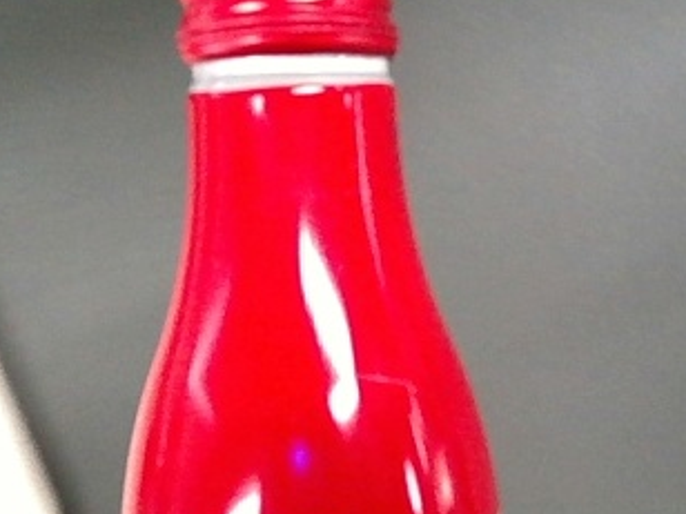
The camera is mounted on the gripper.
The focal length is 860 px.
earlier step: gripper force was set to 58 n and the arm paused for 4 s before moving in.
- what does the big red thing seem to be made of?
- it looks like a smooth, glossy material, maybe plastic or coated metal.
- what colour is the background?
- mostly dark grey
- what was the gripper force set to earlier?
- the gripper force was set to 58 n.
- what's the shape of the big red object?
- it's narrow at the neck and curves out wider toward the bottom of the view.
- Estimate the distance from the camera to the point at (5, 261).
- 0.409 m
